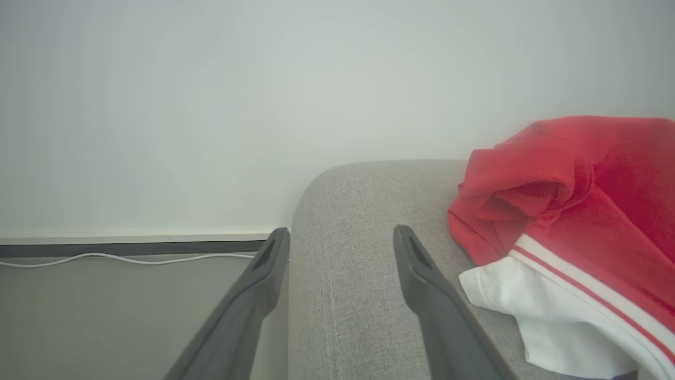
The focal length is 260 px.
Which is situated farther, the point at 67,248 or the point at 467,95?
the point at 67,248

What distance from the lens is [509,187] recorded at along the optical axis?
17.6 centimetres

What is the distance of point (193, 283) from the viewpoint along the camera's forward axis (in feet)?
1.89

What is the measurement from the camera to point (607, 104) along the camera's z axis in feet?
1.73

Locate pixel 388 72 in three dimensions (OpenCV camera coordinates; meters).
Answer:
(0.092, -0.200, 0.442)

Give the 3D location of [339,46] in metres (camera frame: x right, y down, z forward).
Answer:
(0.008, -0.227, 0.408)

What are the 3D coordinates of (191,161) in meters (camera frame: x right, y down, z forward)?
(-0.278, -0.055, 0.503)

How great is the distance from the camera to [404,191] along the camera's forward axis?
307mm

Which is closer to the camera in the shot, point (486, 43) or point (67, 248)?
point (486, 43)

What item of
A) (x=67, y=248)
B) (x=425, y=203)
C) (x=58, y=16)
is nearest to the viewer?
(x=425, y=203)

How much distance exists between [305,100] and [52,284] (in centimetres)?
68.7

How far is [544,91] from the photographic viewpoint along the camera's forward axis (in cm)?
48.9

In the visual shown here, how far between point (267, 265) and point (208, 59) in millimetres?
424

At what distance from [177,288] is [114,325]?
0.401 ft

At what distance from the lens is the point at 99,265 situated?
596 mm

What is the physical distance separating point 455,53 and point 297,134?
30.8cm

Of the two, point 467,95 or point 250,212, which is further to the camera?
point 250,212

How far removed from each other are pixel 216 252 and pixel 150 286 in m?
0.15

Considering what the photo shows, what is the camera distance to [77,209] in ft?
1.76

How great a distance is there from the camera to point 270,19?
37.5 centimetres

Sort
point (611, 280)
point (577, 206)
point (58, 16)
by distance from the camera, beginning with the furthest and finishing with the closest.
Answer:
point (58, 16), point (577, 206), point (611, 280)

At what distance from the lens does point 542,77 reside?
0.47 metres
